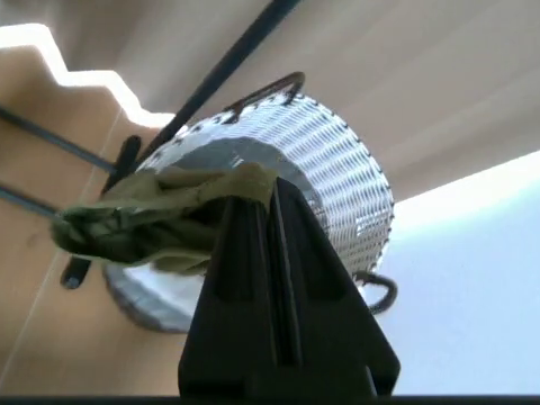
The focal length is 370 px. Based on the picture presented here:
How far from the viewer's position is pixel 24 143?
660 millimetres

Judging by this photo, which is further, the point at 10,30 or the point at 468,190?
the point at 468,190

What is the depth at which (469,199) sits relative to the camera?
100.2 cm

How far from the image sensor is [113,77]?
0.820m

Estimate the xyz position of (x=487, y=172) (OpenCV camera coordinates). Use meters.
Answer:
(0.560, -0.077, 0.996)

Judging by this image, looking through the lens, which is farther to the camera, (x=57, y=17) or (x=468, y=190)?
(x=468, y=190)

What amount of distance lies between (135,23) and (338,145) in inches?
19.84

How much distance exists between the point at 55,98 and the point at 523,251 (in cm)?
107.8

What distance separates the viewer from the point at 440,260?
3.262 feet

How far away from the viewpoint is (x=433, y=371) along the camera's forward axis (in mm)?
906

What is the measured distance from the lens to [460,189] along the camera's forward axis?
102.9 centimetres

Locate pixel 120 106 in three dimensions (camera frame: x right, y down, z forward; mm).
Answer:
(-346, -223, 822)

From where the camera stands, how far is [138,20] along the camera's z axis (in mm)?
757

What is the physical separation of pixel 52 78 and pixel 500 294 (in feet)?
3.586

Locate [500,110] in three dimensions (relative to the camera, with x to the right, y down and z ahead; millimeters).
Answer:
(506, -203, 853)

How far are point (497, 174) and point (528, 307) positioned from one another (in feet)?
1.076

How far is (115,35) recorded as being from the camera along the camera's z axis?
2.515 ft

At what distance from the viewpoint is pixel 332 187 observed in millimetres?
760

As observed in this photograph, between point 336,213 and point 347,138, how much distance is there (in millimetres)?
160

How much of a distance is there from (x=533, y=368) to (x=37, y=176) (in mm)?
1063
